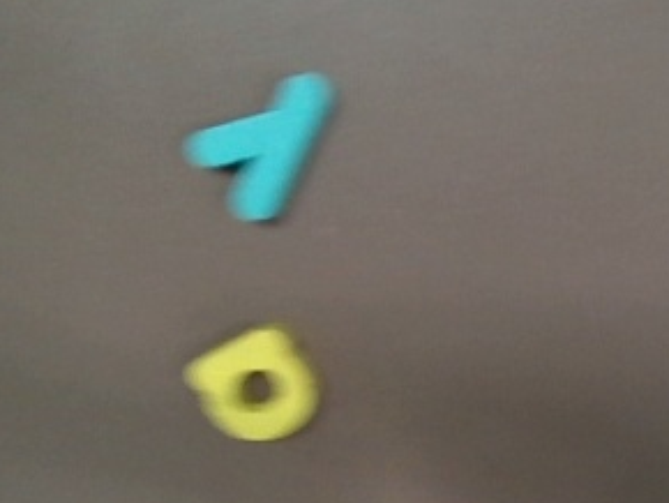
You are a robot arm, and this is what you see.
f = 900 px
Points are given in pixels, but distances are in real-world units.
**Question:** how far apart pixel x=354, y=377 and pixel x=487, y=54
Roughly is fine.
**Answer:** About 0.08 metres

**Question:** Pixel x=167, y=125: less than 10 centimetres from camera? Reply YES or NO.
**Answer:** NO

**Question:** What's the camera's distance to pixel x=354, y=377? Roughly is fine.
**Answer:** About 0.22 metres

